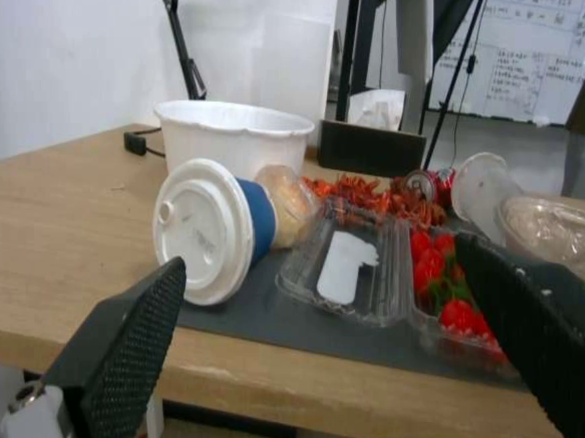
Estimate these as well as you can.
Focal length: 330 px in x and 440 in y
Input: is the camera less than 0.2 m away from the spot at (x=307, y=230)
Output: no
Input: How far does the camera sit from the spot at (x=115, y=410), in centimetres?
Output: Close to 7.5 cm.
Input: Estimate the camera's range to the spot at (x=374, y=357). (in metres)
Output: Depth: 0.237 m.
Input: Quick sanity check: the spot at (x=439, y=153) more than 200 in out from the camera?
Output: no
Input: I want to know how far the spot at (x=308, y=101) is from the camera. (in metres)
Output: Roughly 0.757 m from the viewpoint.
